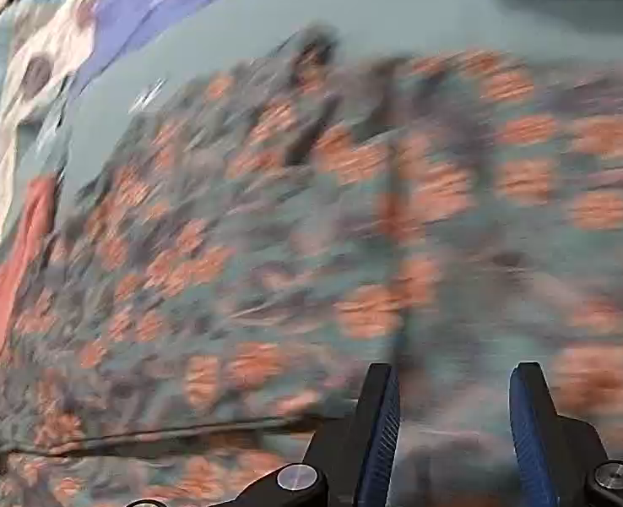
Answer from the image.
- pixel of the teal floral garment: column 536, row 200
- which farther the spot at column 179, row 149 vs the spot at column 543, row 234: spot at column 179, row 149
